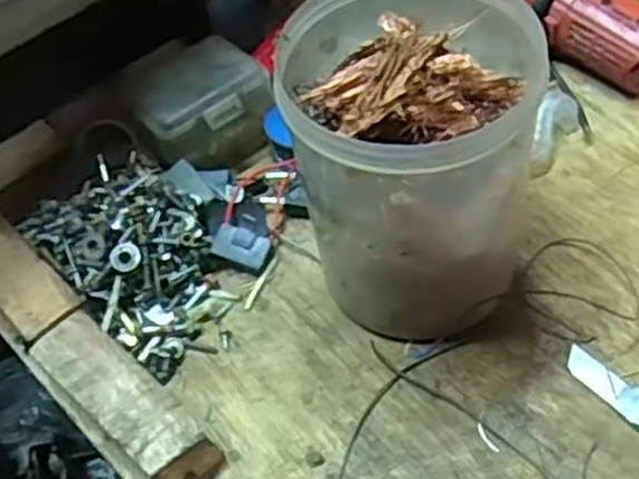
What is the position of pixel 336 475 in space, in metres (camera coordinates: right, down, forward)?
(0.010, 0.136, 0.456)

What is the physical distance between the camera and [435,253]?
0.428 meters

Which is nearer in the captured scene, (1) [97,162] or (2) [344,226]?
(2) [344,226]

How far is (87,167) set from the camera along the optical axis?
57.2 cm

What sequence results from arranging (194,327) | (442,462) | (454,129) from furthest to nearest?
1. (194,327)
2. (442,462)
3. (454,129)

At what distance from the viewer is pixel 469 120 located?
407mm

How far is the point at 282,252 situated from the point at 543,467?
0.741ft

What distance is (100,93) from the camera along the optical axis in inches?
23.88

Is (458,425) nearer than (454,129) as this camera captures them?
No

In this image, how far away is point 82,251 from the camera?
527mm

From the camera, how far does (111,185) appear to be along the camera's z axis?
542 millimetres

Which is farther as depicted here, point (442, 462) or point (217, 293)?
point (217, 293)

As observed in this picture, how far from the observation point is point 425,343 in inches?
19.49

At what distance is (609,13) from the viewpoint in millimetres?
573

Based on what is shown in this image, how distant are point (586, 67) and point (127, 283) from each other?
1.222 ft

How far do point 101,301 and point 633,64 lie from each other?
0.405 meters

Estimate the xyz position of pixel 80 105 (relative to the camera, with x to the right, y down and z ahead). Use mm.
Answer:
(-172, -96, 607)

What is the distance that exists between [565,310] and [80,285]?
1.013 ft

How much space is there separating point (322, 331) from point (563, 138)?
0.234m

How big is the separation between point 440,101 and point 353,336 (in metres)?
0.169

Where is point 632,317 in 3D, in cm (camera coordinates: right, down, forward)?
(19.4, 4.8, 47.5)

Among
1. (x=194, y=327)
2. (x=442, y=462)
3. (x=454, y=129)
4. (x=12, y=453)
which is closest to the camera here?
(x=454, y=129)

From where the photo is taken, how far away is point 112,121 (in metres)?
0.588
